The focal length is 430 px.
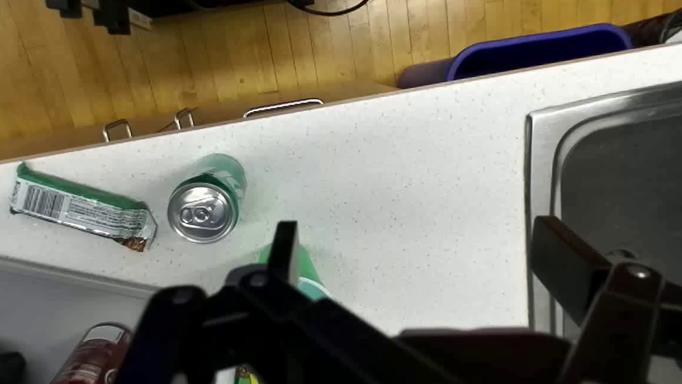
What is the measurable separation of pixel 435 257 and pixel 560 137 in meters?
0.194

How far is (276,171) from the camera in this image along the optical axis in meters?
0.453

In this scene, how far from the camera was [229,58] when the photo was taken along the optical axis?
1.212 m

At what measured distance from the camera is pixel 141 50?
3.859 feet

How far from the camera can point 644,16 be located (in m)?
1.339

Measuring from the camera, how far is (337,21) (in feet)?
3.991

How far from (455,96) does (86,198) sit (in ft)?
1.257

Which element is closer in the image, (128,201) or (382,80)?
(128,201)

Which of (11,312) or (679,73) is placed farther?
(679,73)

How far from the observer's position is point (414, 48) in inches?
49.88

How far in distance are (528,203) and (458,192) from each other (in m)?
0.088

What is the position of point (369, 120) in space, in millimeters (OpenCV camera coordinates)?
(30, -75, 452)

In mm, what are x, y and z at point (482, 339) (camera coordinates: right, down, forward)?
(30, 31, 92)

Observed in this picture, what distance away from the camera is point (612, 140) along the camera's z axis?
51.7cm

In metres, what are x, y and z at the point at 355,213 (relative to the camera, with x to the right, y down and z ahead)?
(0.016, 0.023, 0.479)

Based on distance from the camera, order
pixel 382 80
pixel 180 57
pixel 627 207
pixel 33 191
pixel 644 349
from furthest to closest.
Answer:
pixel 382 80
pixel 180 57
pixel 627 207
pixel 33 191
pixel 644 349

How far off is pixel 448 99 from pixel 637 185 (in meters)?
0.285

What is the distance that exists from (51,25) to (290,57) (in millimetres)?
633

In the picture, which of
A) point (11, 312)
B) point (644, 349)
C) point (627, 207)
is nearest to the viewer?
point (644, 349)

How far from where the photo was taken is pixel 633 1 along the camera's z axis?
1319 mm

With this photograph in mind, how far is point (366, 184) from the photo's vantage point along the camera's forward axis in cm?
47.1

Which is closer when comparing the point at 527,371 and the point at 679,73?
the point at 527,371

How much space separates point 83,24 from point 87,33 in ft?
0.077
